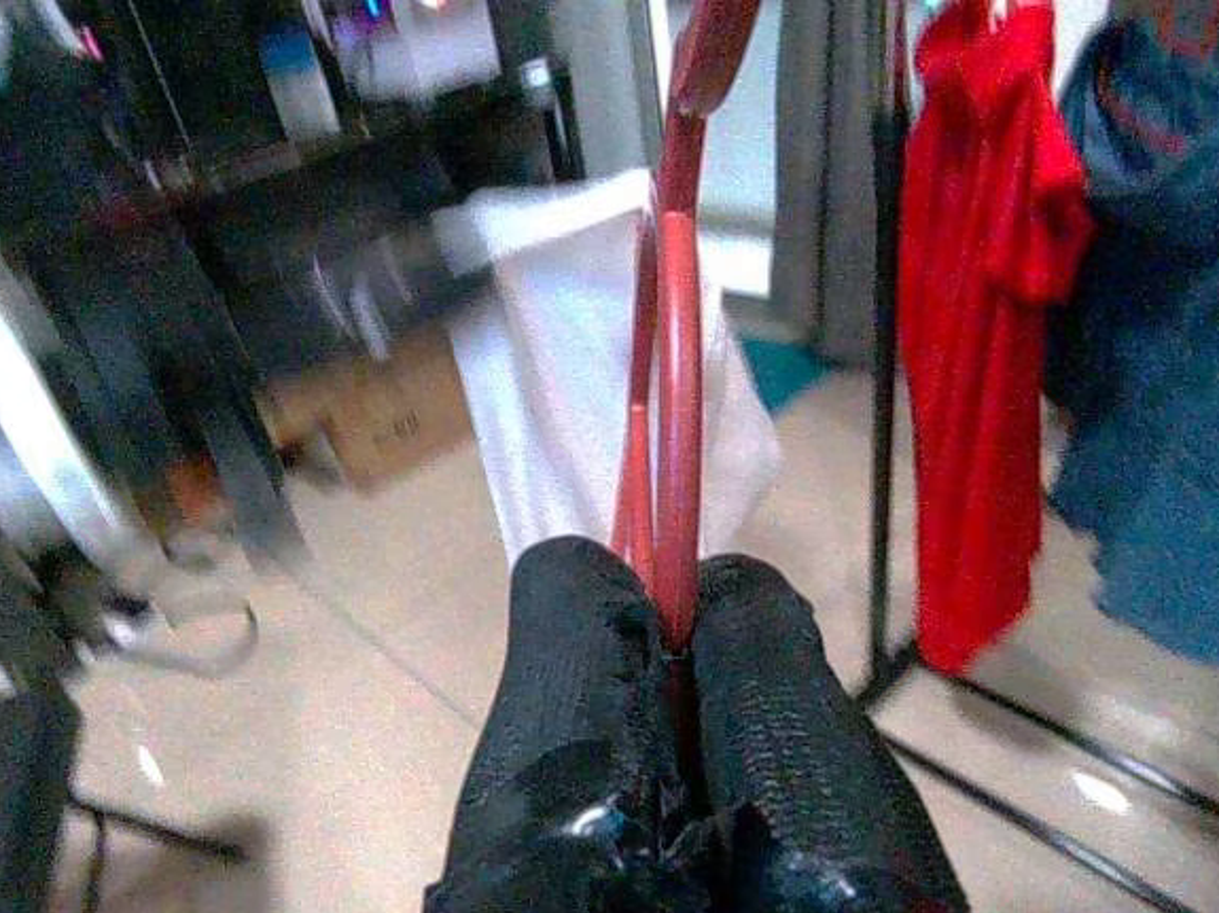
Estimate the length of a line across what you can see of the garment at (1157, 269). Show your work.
Actual span ≈ 38.4 cm
Endpoints: (1157, 45), (1157, 640)
Span in the image = 640 - 45 = 595 px
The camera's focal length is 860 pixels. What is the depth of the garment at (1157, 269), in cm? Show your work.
Distance from the camera = focal length * actual span / span in the image = 860 * 38.4 / 595 = 55.5 cm
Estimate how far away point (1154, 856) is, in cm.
83.3
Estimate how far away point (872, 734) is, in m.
0.068
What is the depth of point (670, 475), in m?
0.085
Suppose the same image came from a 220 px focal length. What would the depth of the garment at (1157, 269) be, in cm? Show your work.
Distance from the camera = focal length * actual span / span in the image = 220 * 38.4 / 595 = 14.2 cm
